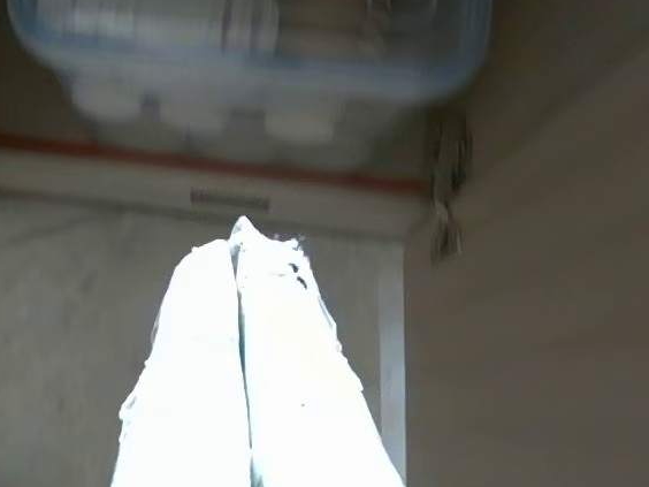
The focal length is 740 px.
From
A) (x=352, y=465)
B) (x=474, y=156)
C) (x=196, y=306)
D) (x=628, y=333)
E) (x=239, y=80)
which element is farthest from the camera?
(x=474, y=156)

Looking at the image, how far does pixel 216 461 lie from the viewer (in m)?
0.084

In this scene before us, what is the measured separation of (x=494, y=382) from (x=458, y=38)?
215 mm

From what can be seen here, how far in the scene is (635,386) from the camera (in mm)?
349

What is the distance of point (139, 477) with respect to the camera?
8.1 centimetres

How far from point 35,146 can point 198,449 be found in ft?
1.994

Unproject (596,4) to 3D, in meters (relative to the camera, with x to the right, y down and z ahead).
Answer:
(0.131, -0.118, 0.410)

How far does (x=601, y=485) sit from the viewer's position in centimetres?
37.1

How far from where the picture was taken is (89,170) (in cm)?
64.0

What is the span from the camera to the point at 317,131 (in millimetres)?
592

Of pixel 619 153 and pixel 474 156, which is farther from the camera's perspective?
pixel 474 156

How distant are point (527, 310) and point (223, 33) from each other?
248mm

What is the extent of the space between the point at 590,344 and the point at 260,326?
0.311 meters

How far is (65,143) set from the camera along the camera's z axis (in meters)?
0.644

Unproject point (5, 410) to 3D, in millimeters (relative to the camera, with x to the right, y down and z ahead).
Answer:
(-309, 161, 668)

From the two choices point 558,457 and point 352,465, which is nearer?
point 352,465

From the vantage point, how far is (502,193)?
1.646 ft

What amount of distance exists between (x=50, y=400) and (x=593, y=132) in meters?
0.524

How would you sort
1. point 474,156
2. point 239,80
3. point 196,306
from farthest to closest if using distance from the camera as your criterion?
point 474,156
point 239,80
point 196,306

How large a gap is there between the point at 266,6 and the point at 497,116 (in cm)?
16.8

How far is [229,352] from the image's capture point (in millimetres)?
103

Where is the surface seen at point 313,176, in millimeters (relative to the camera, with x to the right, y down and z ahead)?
(-13, -57, 659)

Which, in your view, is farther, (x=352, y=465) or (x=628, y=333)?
(x=628, y=333)
